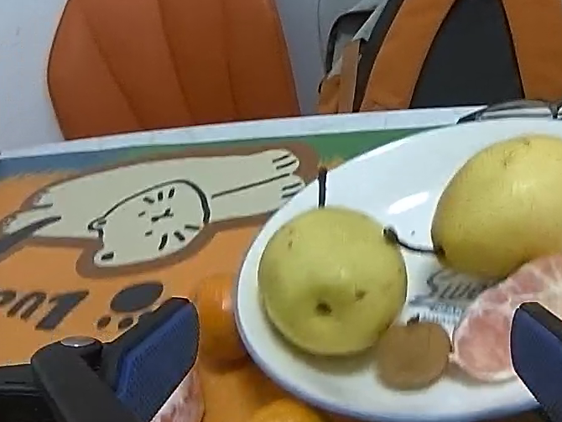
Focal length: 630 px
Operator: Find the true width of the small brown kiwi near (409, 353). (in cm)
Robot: Best guess: 3 cm.
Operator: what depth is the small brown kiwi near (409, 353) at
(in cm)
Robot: Its depth is about 23 cm.
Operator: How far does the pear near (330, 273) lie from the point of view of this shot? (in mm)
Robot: Maybe 233 mm.
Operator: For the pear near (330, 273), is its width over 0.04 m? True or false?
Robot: True.
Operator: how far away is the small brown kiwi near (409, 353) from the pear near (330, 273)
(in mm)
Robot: Roughly 43 mm in a straight line.
